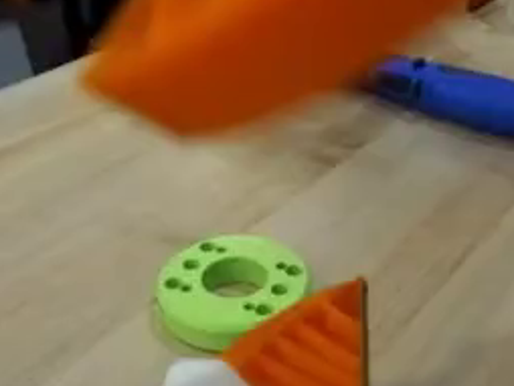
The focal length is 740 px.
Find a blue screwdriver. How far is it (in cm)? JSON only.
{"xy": [486, 102], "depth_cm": 60.9}
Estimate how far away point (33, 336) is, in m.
0.41
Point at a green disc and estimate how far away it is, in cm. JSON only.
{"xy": [235, 275], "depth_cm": 45.2}
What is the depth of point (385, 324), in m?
0.44
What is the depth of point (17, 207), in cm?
51.4
